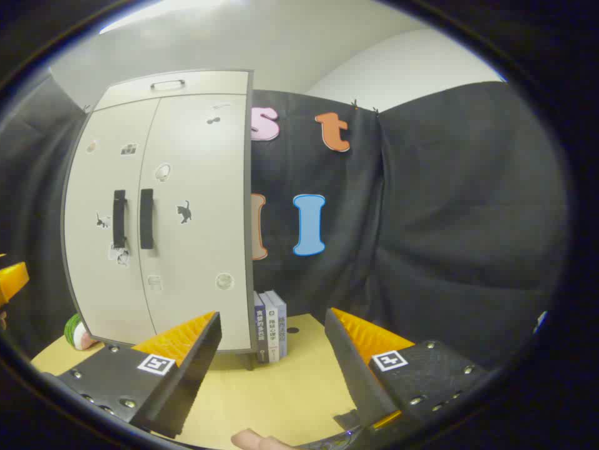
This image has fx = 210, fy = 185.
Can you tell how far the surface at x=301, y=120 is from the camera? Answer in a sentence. The surface at x=301, y=120 sits about 0.997 meters away.
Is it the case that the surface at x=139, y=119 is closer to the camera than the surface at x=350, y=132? Yep
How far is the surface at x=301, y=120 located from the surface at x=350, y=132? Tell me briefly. About 0.330 meters, straight-line.
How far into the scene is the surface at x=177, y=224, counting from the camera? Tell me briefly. Estimated at 0.386 meters.
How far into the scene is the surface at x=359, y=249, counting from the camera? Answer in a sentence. That's 1.087 meters.
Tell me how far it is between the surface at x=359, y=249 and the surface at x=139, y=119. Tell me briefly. About 1.166 meters, straight-line.
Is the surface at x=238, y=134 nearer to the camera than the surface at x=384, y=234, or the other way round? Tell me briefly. The surface at x=238, y=134, I think.
